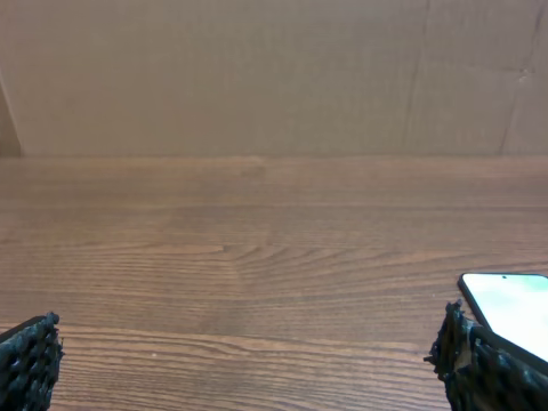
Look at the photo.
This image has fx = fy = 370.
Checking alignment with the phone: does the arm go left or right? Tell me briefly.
That's right.

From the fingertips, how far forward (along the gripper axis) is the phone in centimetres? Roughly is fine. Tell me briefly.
16 cm.

